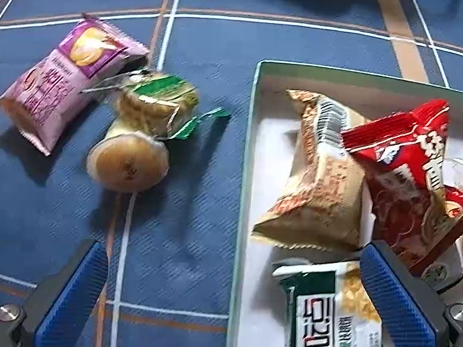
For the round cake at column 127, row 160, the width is 4.9 cm.
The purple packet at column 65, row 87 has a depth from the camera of 20.2 cm.
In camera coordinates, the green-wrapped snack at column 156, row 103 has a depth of 18.5 cm.
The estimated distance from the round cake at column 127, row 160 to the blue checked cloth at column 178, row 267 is 6.9 cm.
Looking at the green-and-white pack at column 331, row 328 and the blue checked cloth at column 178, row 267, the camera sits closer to the green-and-white pack.
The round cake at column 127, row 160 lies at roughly 18.5 cm from the camera.
